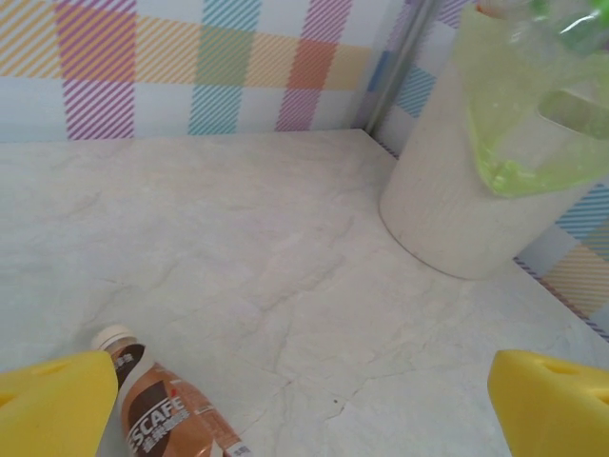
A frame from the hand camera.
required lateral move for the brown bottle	left
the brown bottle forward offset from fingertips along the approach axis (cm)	9.7
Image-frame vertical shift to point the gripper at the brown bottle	down
